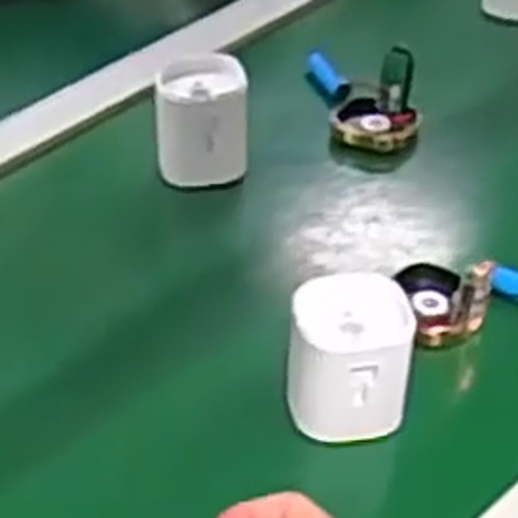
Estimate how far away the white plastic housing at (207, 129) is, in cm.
74.5
